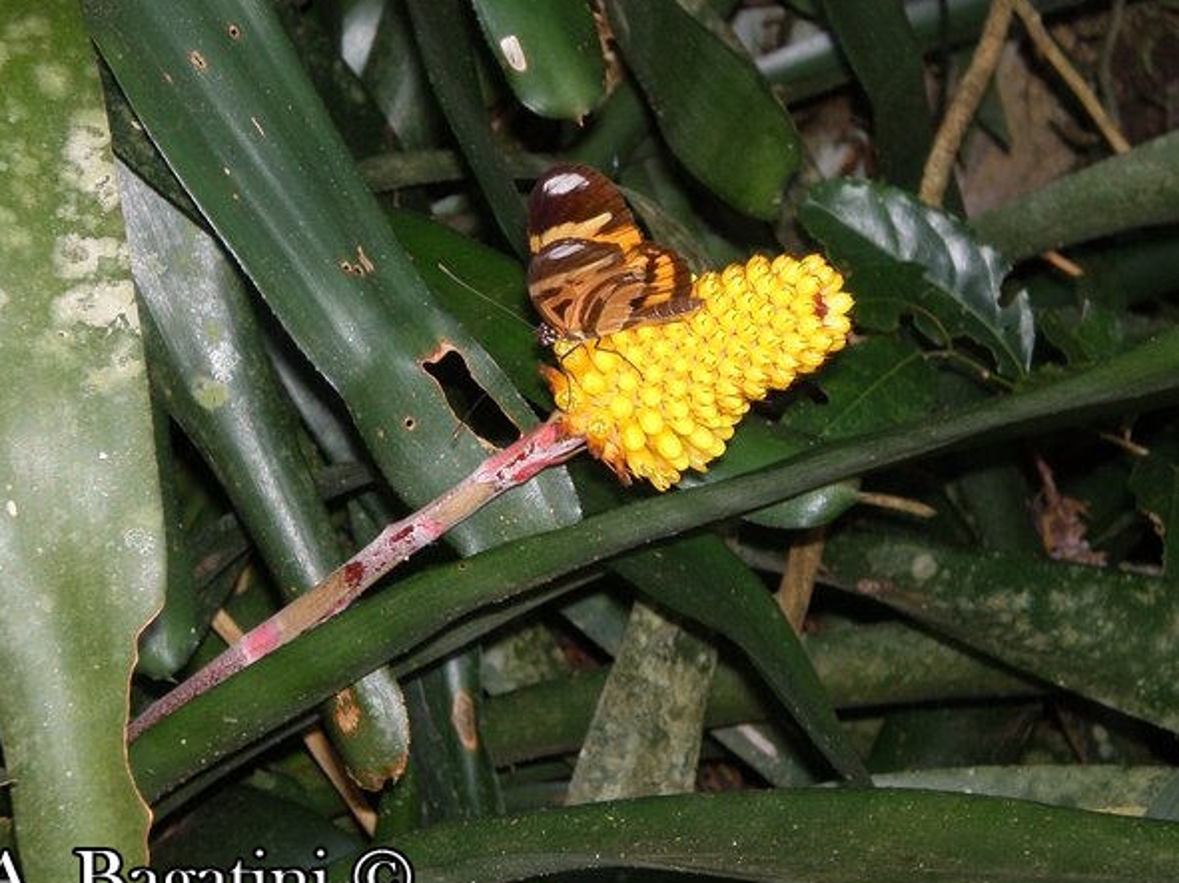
Need depth of the orange and black butterfly at pixel <597, 262> from the camera.
18.6 inches
Looking at the orange and black butterfly at pixel <597, 262>, how wide is it?
1.4 inches
which is deeper the green leaf at pixel <246, 437> or the yellow bract
The green leaf
What's the physical length of the yellow bract?
2.4 inches
Between the yellow bract at pixel <699, 367> and the green leaf at pixel <246, 437>, how far is it?
5.8 inches
